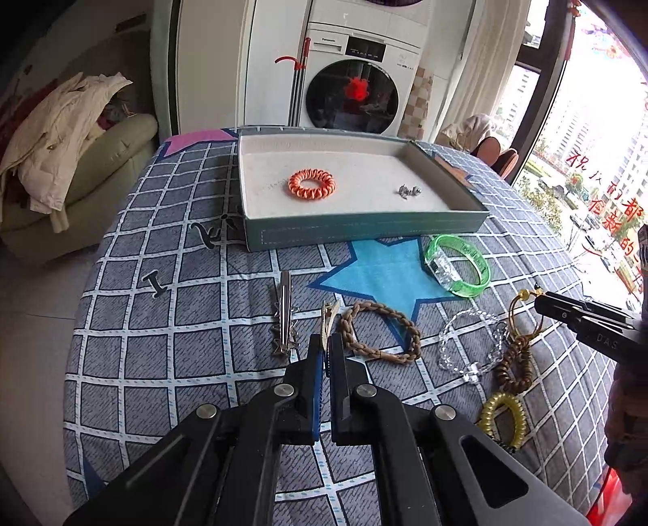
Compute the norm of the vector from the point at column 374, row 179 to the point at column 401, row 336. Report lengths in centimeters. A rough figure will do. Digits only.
22
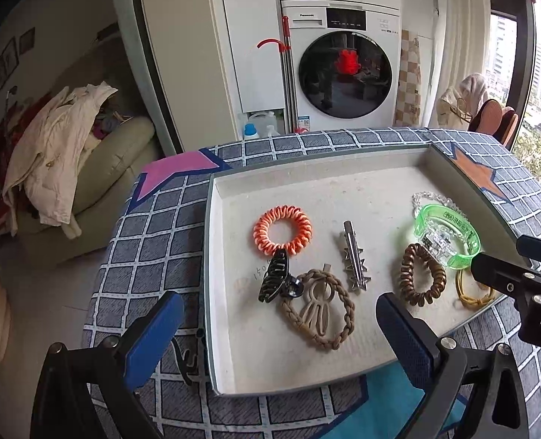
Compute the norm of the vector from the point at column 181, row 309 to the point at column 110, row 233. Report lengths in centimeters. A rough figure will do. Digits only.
94
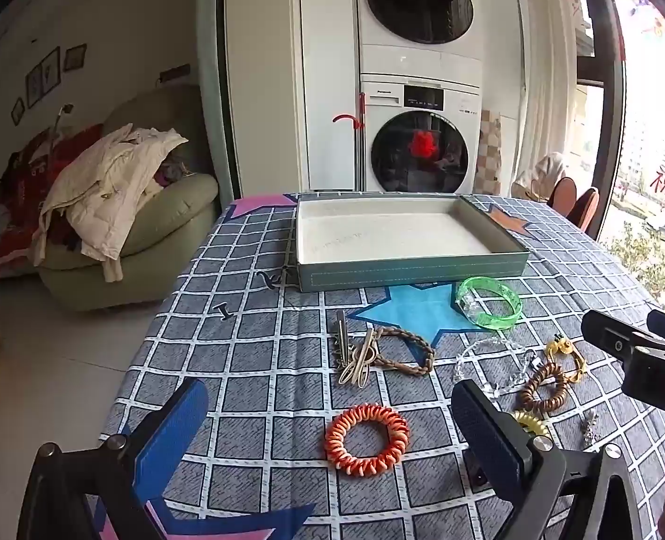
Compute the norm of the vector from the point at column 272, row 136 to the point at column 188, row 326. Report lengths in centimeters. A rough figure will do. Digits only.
97
